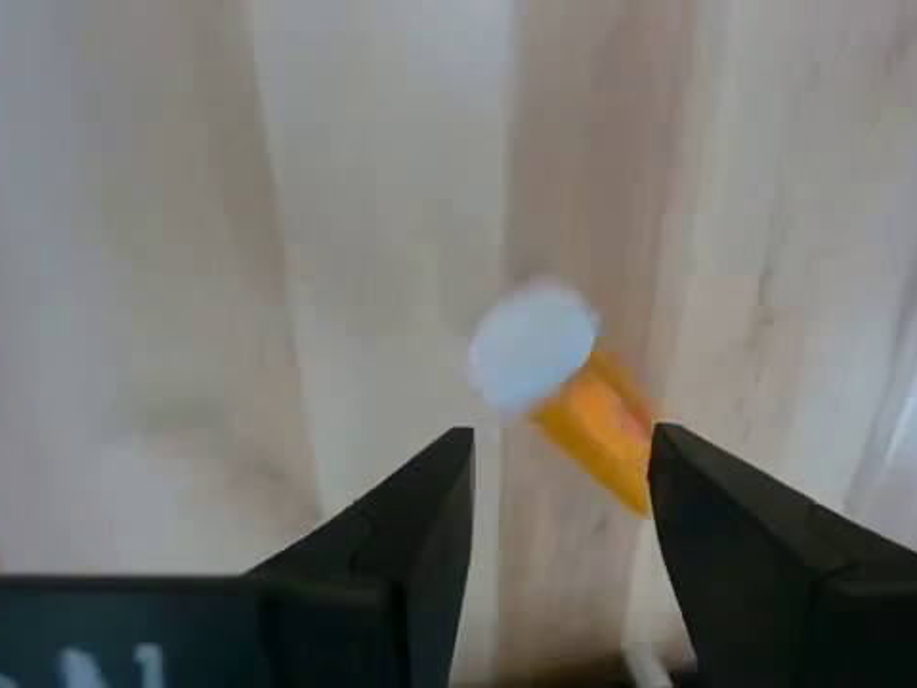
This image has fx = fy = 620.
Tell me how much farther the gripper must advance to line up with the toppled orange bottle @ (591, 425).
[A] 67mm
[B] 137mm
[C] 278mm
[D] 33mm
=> D
